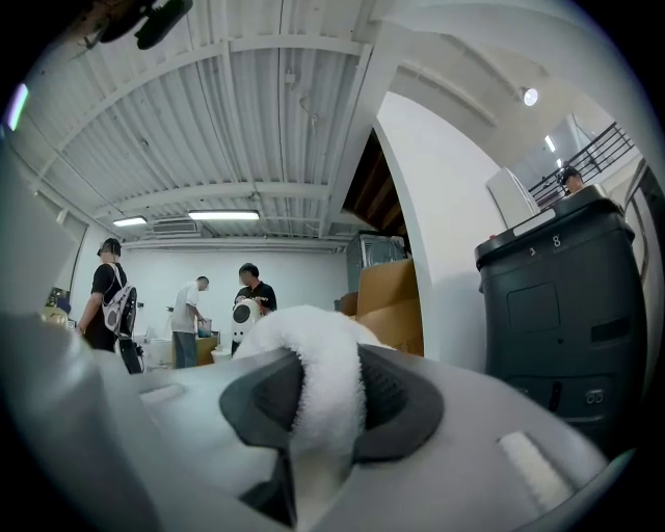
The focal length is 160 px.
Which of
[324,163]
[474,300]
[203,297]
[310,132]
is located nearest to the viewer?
[474,300]

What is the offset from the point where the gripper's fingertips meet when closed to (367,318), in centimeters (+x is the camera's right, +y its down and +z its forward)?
(18.5, 22.7, 66.2)

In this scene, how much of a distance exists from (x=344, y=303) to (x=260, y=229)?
2.94 m

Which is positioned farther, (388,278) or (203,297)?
(203,297)

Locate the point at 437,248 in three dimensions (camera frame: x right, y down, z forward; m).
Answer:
(0.496, -0.071, 0.657)

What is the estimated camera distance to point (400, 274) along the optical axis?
74.3 cm

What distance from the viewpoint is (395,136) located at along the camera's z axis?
94.7cm

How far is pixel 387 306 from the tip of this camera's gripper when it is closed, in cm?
77.6

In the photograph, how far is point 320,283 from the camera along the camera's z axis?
11.491 feet

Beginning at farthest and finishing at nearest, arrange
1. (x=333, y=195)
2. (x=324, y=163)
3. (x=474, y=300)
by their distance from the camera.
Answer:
1. (x=333, y=195)
2. (x=324, y=163)
3. (x=474, y=300)

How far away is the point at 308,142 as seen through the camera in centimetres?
153.8

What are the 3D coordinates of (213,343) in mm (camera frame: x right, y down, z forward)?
(-2247, 1502, 2357)

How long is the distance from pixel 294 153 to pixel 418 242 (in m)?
1.81

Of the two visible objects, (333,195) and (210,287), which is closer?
(333,195)

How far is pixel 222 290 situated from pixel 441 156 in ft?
13.62

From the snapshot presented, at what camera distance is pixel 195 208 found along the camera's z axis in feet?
7.62

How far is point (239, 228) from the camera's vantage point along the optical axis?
3.18 meters

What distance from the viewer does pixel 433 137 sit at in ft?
3.79

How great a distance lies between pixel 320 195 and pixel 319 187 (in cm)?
13.8

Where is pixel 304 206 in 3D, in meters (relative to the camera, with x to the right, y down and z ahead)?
(-0.487, -1.019, 2.649)

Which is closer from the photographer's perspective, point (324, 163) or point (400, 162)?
point (400, 162)

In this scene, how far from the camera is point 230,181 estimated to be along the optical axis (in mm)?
1932

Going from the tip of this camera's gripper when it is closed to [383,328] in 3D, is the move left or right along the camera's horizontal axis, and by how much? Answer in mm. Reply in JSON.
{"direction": "right", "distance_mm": 273}

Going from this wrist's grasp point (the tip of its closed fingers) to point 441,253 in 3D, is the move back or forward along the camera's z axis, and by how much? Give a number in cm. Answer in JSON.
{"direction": "forward", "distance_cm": 54.7}

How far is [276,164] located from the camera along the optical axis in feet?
5.90

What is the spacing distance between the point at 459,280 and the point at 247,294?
1.98 metres

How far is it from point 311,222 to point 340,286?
155.1 cm
